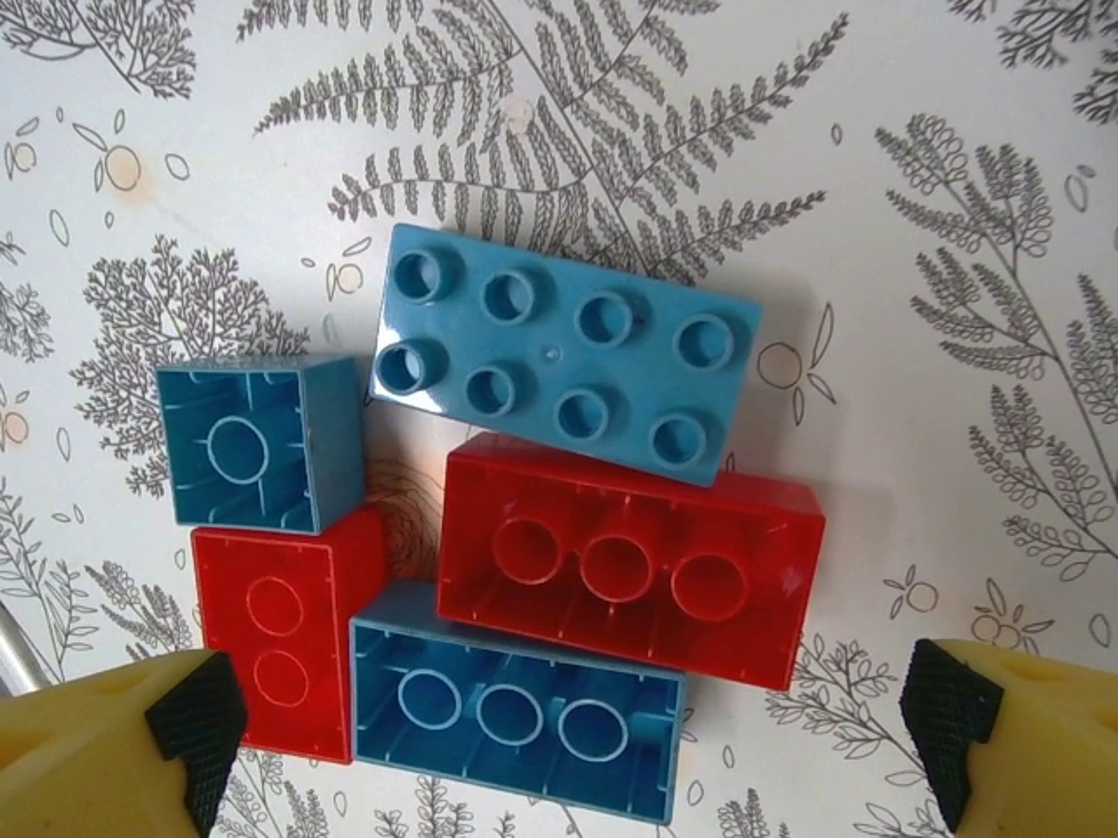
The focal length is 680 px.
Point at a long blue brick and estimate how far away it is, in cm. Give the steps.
Pixel: (570, 350)
Edge pixels: (381, 307), (739, 397)
Size in pixels = √((739 − 381)² + (397 − 307)²) = 369 px
True size ≈ 6.2 cm
Distance = focal length × true size ÷ size in pixels = 680 × 6.2 ÷ 369 = 11.4 cm
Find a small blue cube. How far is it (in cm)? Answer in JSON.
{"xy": [257, 440], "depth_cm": 13.5}
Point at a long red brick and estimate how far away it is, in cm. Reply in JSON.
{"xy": [628, 554], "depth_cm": 12.4}
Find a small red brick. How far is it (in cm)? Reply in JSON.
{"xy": [280, 627], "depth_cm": 13.6}
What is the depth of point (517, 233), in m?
0.13
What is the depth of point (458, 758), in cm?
13.4
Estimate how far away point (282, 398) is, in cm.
13.2
